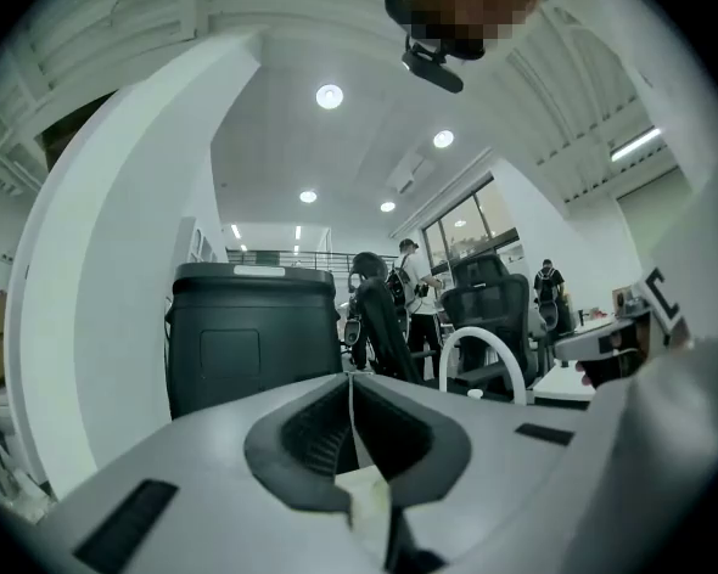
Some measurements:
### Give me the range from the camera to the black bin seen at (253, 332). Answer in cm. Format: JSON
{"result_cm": 44.3}

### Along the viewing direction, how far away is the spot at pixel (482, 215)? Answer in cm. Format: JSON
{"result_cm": 449.9}

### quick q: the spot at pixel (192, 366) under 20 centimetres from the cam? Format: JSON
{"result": false}

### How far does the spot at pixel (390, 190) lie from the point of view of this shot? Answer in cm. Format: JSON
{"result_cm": 529.5}

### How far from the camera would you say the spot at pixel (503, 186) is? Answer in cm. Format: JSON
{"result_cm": 346.8}

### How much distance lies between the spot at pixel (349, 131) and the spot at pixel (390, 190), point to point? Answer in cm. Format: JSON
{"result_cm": 222.3}

